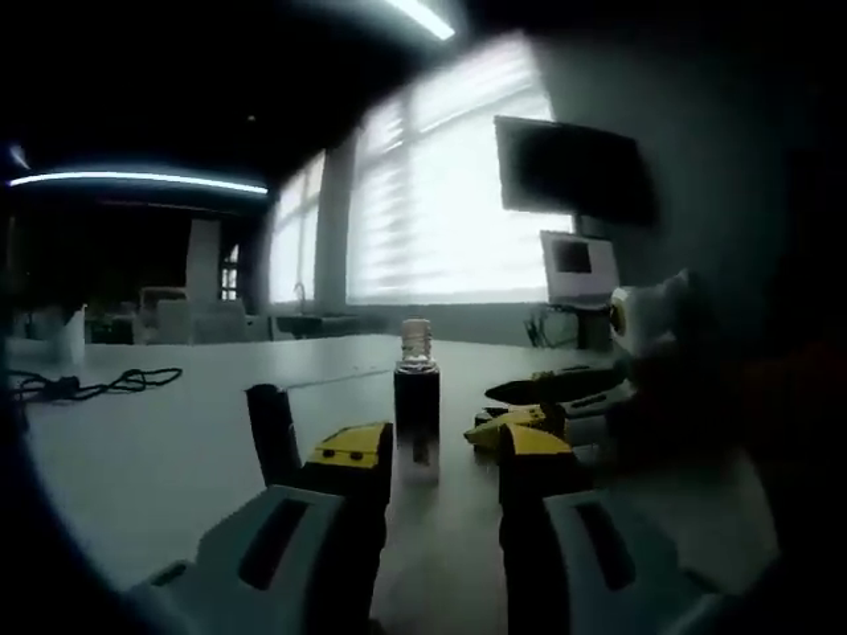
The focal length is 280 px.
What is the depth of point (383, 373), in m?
0.52
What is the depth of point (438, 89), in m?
1.49
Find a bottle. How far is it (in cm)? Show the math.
Location: (416, 373)
Edges: (395, 400), (438, 400)
Size in pixels = 438 − 395 = 43 px
Real size ≈ 2.7 cm
Distance = focal length × real size / size in pixels = 280 × 2.7 / 43 = 17.6 cm
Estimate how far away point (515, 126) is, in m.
0.79
